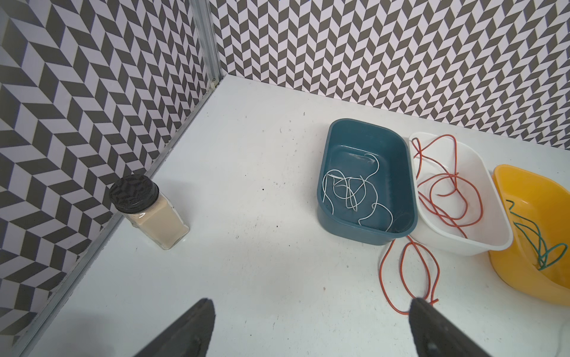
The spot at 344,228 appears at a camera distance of 31.8 centimeters.
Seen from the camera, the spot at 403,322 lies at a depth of 29.5 centimeters.
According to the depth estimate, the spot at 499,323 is 30.9 centimeters from the camera.
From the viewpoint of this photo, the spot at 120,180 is 25.1 centimeters away.
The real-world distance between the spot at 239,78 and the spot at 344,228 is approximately 54.4 centimeters.
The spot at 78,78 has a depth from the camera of 28.8 centimeters.
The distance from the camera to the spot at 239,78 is 61.2 centimeters.
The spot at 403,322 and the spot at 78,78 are 57.8 centimeters apart.
